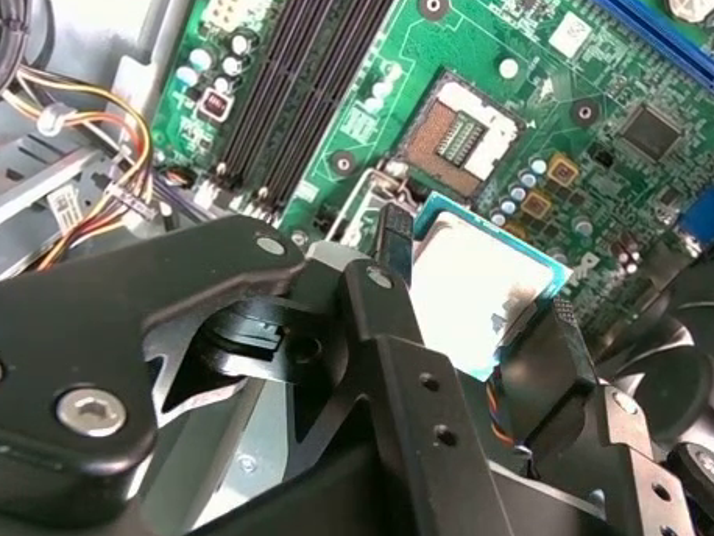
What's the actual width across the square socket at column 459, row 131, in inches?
1.6 in.
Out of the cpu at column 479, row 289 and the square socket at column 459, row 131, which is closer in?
The cpu.
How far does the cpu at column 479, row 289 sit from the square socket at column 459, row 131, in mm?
142 mm.
